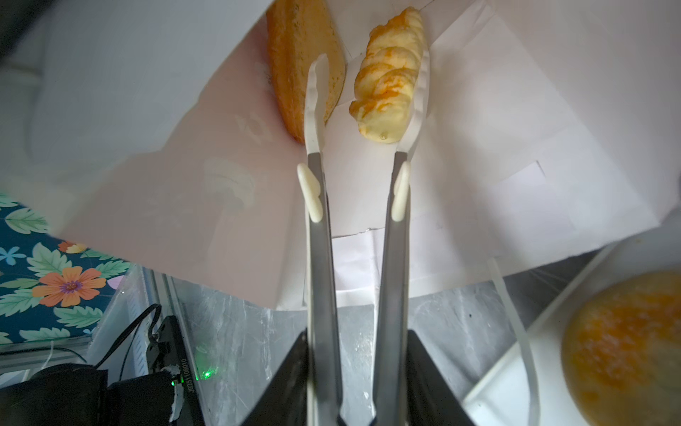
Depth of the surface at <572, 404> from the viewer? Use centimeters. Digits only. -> 12.8
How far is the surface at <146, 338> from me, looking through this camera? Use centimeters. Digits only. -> 37.9
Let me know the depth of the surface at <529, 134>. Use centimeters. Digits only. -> 13.7
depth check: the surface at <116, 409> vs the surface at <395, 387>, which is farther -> surface at <116, 409>
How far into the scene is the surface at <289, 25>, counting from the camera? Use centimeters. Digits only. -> 18.4
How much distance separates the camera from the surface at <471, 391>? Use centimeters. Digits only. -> 15.5
